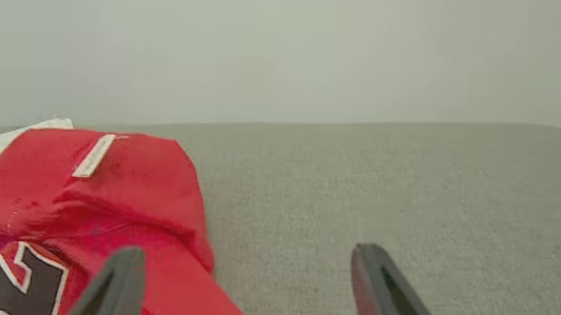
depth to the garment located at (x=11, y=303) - 0.21 m
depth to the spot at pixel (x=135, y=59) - 0.66 m
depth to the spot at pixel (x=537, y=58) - 0.66 m
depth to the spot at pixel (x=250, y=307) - 0.26 m
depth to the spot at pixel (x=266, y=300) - 0.27 m
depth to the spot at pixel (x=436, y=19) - 0.64 m
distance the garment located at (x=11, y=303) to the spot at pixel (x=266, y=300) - 0.12 m
